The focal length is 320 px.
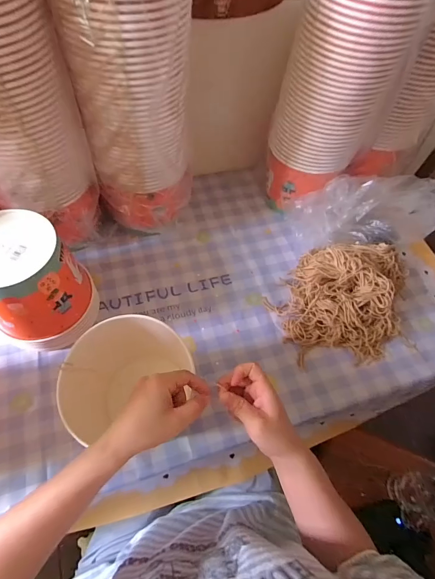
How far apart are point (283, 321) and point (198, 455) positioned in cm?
26.5

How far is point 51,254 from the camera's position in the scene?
16.58 inches

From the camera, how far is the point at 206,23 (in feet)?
2.486

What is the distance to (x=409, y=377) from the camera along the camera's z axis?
0.560 metres

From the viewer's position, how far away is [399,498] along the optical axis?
0.702m

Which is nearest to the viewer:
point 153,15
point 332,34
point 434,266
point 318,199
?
point 153,15

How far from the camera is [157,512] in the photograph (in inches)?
20.34

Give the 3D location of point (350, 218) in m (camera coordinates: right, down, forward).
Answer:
(0.258, -0.137, 0.639)

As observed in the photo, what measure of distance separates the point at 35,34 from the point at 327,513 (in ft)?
2.067

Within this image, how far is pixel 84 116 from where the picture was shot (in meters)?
0.449

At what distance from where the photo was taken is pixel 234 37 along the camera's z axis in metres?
0.759

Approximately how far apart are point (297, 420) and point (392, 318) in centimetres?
25.4

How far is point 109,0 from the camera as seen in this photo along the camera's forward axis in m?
0.327

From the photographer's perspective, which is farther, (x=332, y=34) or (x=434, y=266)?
(x=434, y=266)

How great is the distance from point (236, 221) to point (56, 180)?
0.364m

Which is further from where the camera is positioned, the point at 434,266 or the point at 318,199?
the point at 434,266

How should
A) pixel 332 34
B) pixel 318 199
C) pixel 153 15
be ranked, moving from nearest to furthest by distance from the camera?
pixel 153 15, pixel 332 34, pixel 318 199

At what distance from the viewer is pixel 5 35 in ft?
1.103

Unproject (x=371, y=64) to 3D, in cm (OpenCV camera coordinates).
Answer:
(20.8, -30.4, 45.2)

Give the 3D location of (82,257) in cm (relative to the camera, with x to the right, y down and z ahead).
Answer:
(-26.8, -6.3, 62.9)

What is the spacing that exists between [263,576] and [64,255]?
433mm

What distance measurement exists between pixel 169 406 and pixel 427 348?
0.520m
